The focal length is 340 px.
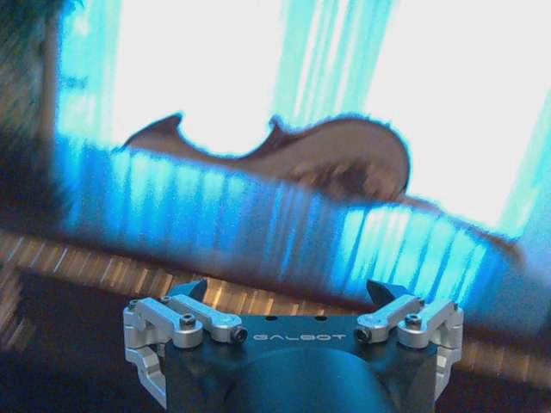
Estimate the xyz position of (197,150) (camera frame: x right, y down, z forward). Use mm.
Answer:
(-429, -338, 1928)

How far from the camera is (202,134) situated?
193.9 cm

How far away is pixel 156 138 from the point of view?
1928 mm

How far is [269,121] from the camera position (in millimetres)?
1897

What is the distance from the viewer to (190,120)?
6.362 ft

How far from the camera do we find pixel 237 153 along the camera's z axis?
1921mm

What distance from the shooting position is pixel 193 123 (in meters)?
1.939

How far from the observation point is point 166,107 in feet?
6.370

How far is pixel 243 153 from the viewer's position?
1.919 m

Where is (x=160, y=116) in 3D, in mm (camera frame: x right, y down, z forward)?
(-649, -537, 1945)

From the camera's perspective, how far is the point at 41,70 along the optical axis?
1.927m

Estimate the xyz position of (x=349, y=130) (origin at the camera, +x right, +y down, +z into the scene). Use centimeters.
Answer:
(41.6, -42.7, 182.4)
